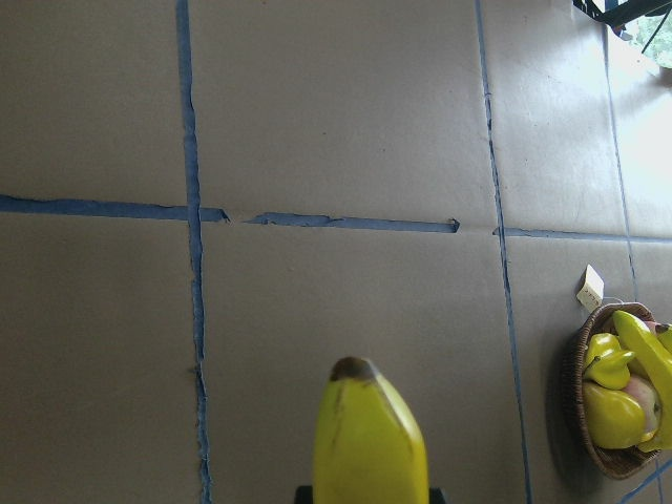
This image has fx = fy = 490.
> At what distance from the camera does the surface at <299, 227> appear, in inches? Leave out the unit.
16.1
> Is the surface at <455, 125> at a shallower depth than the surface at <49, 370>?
No
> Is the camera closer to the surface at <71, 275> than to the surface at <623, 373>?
Yes
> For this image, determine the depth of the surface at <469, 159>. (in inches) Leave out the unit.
22.7
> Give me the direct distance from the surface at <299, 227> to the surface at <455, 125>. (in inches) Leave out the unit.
10.4
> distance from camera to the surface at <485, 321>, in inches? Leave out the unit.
21.9
